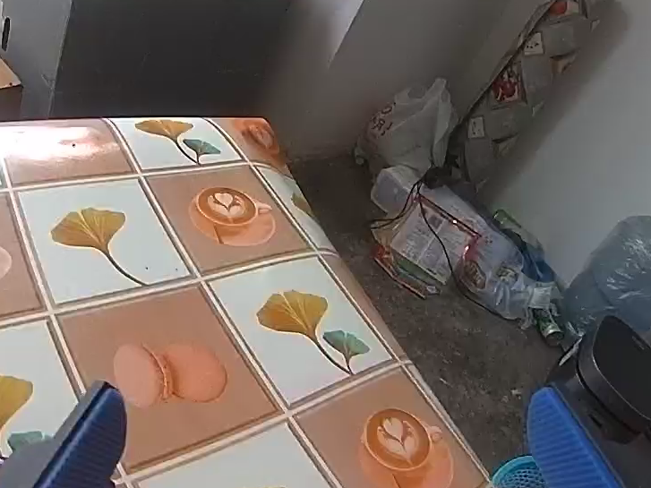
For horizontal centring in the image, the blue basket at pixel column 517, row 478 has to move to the left.
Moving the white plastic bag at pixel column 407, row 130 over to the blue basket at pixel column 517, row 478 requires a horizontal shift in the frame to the right.
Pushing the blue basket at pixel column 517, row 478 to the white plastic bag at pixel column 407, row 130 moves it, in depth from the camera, farther
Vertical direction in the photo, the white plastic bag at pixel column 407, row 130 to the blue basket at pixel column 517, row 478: down.
